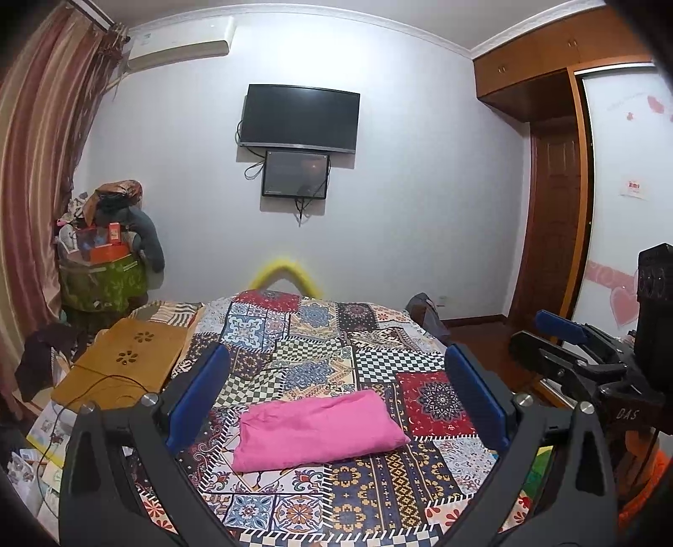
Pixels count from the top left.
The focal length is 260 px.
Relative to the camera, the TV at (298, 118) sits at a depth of 138 centimeters.
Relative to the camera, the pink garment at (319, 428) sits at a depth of 35 centimeters.
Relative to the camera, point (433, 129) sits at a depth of 162 centimeters.
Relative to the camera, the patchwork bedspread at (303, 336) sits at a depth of 78 centimeters.
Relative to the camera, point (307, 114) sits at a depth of 138 centimeters.
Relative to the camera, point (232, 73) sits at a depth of 125 centimeters.
